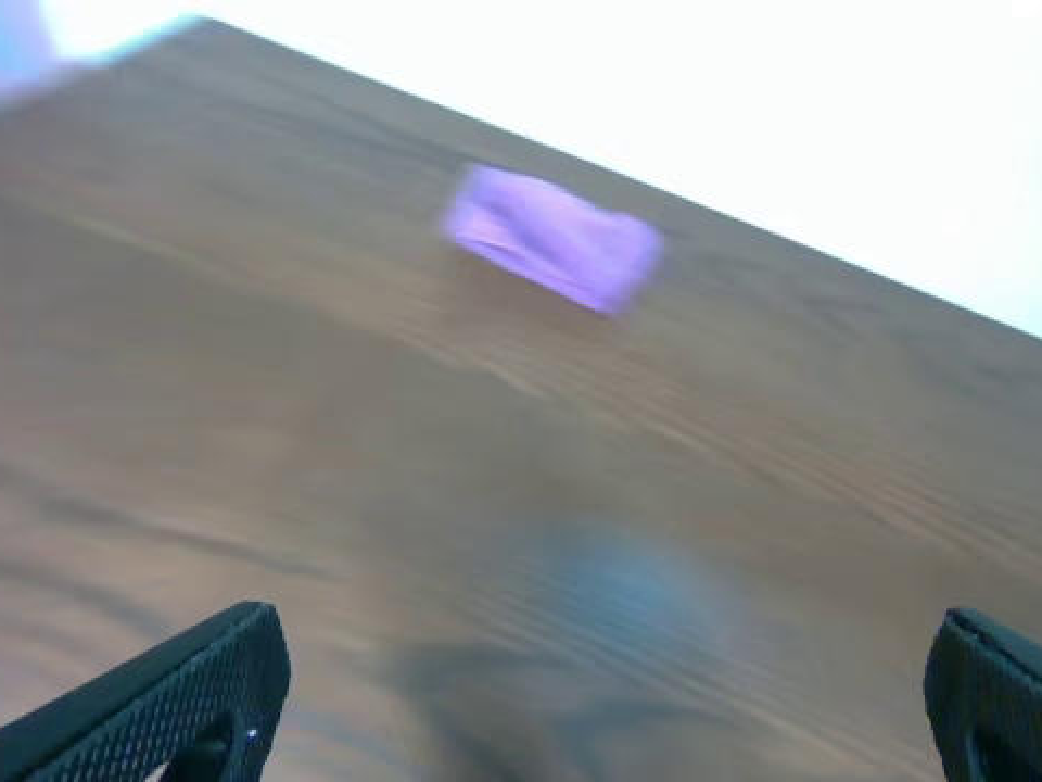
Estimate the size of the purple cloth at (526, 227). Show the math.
Physical span ≈ 17.5 cm
Edge pixels: (456, 199), (645, 276)
Span in the image = √((645 - 456)² + (276 - 199)²) = 204 px
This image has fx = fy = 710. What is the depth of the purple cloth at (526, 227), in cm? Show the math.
Distance from the camera = focal length × physical span / span in the image = 710 × 17.5 / 204 = 60.9 cm
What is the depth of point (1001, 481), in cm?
59.5
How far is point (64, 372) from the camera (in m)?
0.432
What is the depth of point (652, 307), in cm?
62.4
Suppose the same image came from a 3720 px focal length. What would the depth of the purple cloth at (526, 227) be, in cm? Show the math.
Distance from the camera = focal length × physical span / span in the image = 3720 × 17.5 / 204 = 319.1 cm
